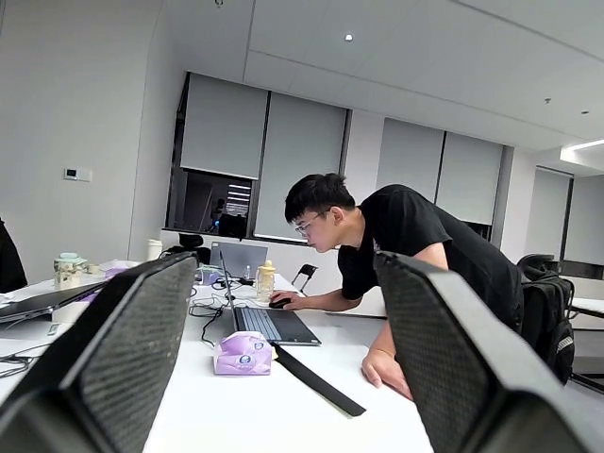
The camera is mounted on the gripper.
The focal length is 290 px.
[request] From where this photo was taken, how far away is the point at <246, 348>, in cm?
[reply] 61.2 centimeters.
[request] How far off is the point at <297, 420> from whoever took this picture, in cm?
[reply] 48.1 centimeters.
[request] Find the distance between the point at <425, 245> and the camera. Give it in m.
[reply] 0.760 meters.
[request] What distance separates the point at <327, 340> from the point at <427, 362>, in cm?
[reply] 86.0 centimeters.
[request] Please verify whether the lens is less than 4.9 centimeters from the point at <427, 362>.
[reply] Nope.
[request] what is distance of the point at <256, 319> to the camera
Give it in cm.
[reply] 96.3 centimeters.
